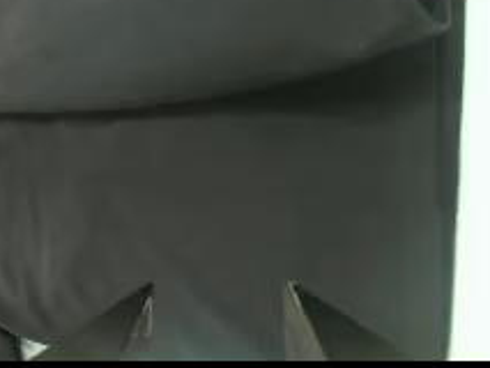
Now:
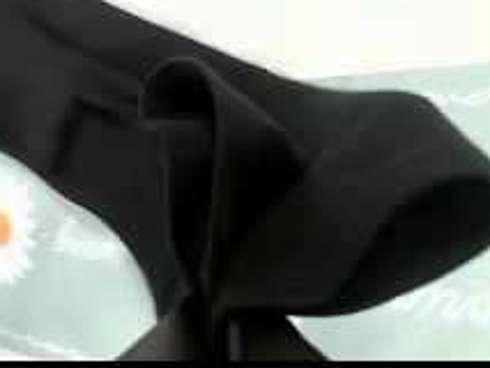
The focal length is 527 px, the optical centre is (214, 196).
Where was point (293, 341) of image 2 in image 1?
on the gripper
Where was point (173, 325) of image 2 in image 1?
on the gripper
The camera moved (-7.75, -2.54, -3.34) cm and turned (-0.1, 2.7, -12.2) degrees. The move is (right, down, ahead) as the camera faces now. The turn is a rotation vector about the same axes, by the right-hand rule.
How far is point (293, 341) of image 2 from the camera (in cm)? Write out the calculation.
In image 1: it moves with the camera, so can't triangulate
Estimated depth ≈ 14.2 cm
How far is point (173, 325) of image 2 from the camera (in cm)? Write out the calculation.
In image 1: it moves with the camera, so can't triangulate
Estimated depth ≈ 15.0 cm
